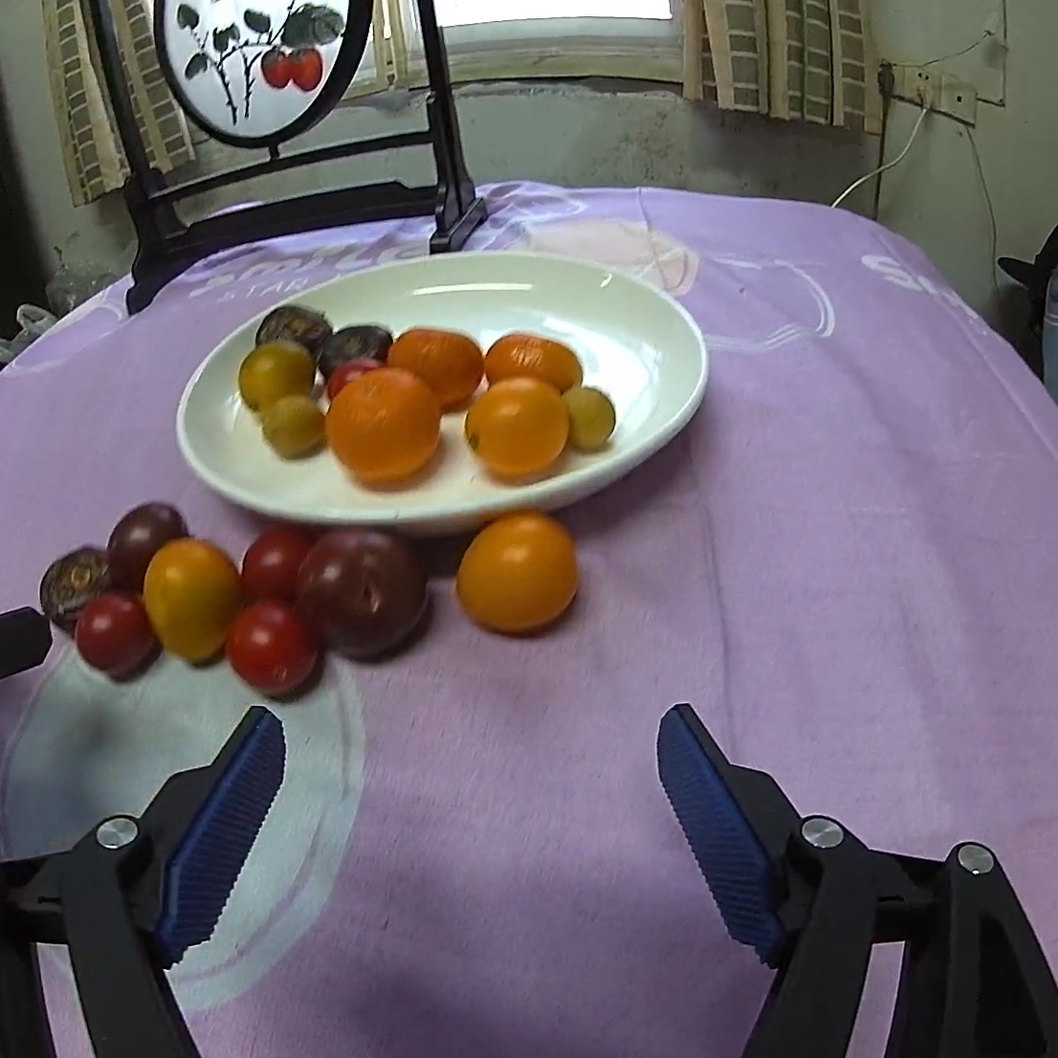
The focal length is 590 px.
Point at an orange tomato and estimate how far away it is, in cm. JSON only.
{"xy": [519, 423], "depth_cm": 20.9}
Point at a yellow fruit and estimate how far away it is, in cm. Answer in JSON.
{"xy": [190, 578], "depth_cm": 18.0}
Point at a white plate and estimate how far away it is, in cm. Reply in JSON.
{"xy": [637, 341], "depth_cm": 28.7}
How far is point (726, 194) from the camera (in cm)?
87.4
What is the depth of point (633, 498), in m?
0.224
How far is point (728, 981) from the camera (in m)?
0.107
